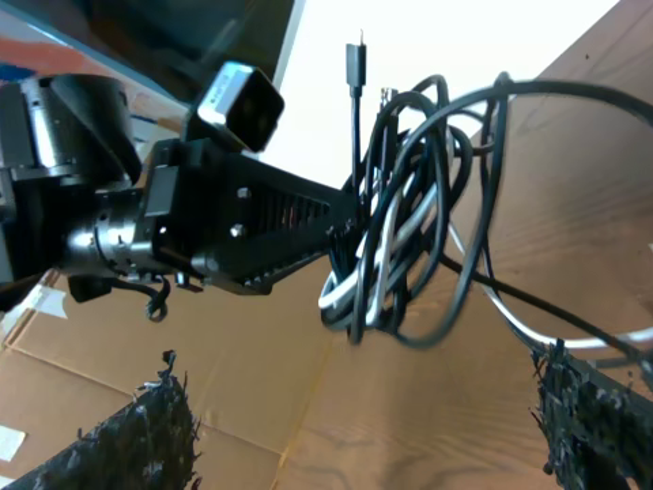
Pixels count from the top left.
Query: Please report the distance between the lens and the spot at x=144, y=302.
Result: about 949 mm
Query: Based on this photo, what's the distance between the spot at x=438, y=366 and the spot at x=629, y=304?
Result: about 247 mm
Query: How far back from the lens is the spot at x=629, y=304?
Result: about 292 mm
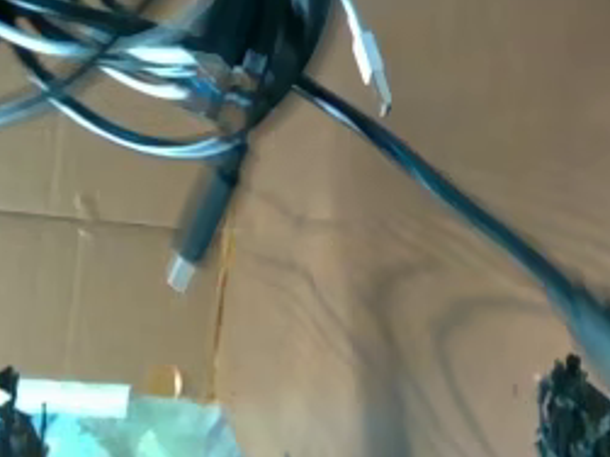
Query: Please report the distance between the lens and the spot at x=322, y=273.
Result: about 602 mm
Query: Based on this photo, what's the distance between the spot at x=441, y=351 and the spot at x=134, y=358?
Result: about 642 mm
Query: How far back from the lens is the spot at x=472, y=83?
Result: about 394 mm
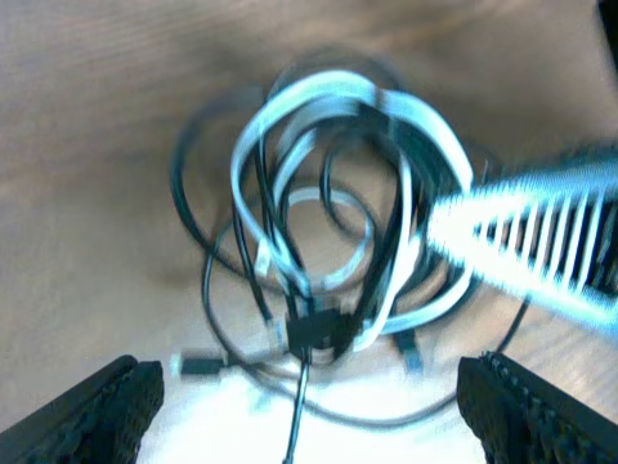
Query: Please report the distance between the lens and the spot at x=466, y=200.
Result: about 142 mm
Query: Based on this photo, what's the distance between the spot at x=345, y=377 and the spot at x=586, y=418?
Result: about 245 mm
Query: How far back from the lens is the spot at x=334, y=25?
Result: about 343 mm
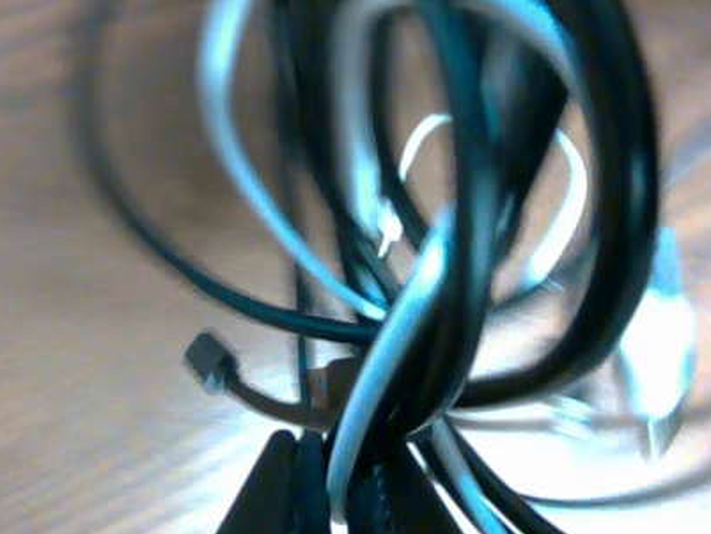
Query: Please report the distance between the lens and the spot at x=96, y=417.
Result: about 215 mm
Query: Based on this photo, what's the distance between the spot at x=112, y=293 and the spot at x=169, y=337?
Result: about 27 mm
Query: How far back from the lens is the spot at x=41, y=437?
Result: about 213 mm
